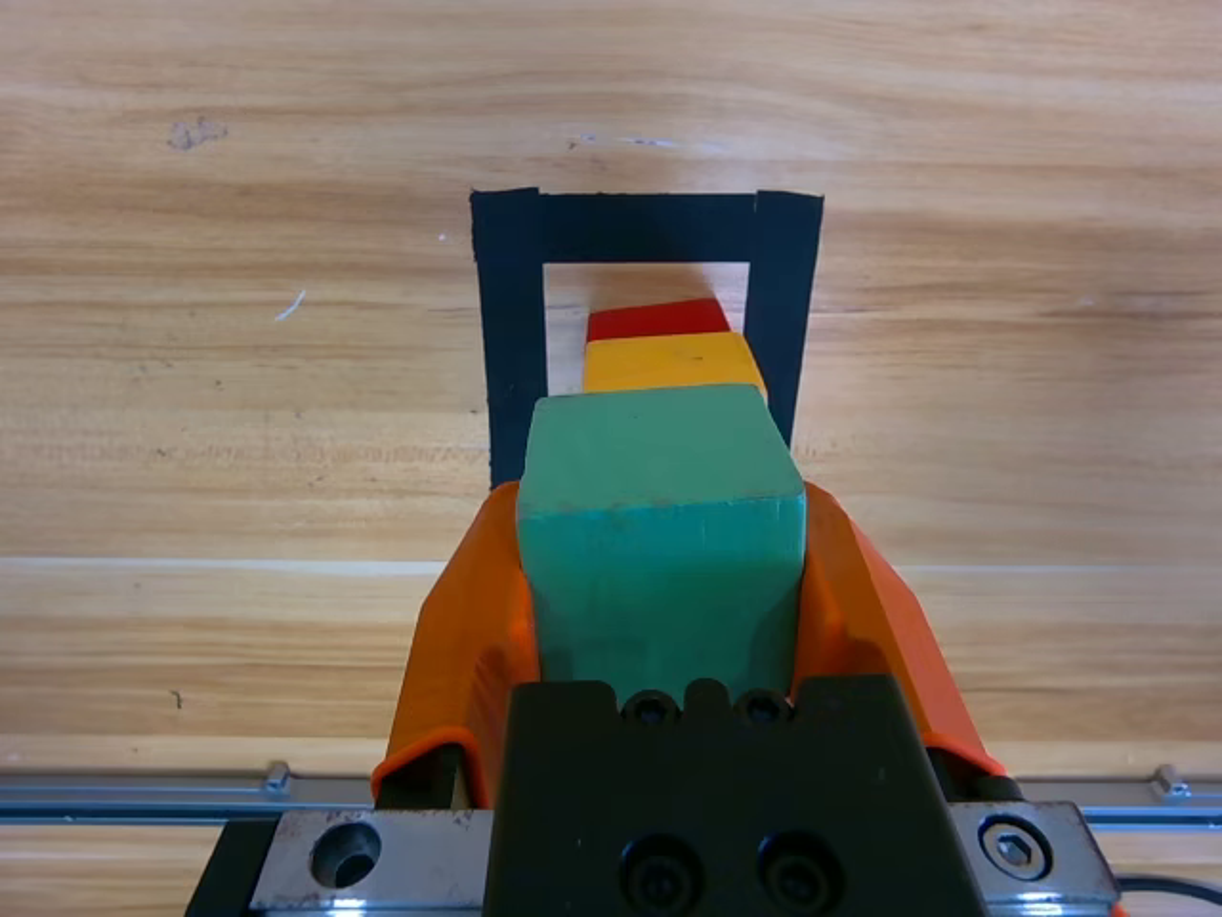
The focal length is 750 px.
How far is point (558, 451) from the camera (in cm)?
11.8
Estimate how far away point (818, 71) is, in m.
0.20
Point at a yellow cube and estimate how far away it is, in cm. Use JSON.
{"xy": [669, 362], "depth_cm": 17.9}
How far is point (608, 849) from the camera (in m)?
0.06
